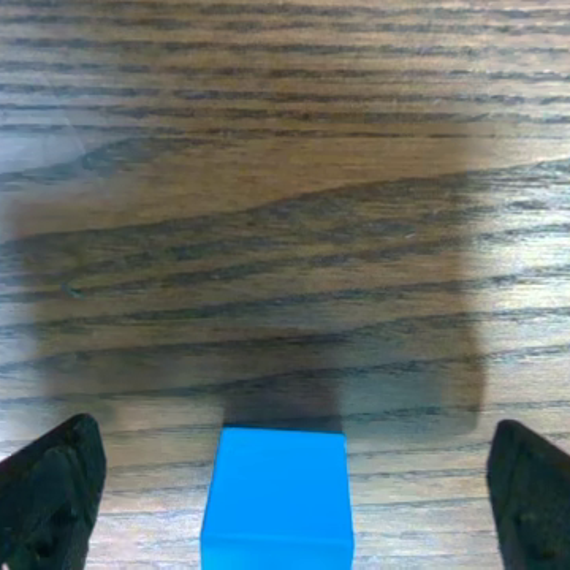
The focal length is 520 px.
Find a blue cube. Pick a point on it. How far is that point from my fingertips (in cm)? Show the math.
Where the fingertips would meet: at (289, 449), depth ≈ 9.9 cm
Blue cube: at (277, 505), depth ≈ 9.1 cm
Ahead = object depth - fingertip depth = 9.1 - 9.9 = -0.8 cm
Right of the fingertips ≈ -0.2 cm
Down from the fingertips ≈ 0.8 cm
Total distance = √(ahead² + right² + down²) = √((-0.8)² + (-0.2)² + 0.8²) = 1.1 cm
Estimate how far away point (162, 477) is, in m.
0.114
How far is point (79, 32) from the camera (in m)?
0.076
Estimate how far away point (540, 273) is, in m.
0.091
